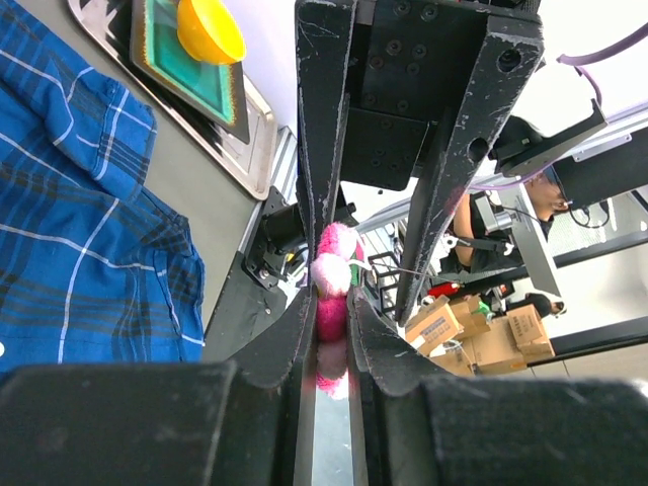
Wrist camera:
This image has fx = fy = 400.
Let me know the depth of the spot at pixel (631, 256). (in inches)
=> Approximately 155.1in.
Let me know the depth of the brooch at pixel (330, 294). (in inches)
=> Approximately 5.2in.
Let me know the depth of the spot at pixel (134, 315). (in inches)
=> Approximately 14.2in.
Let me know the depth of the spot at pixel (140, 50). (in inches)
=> Approximately 18.3in.
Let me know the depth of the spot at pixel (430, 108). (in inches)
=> Approximately 6.8in.
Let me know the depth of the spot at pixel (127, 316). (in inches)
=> Approximately 13.8in.
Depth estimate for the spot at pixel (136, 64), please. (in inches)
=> Approximately 17.5in.
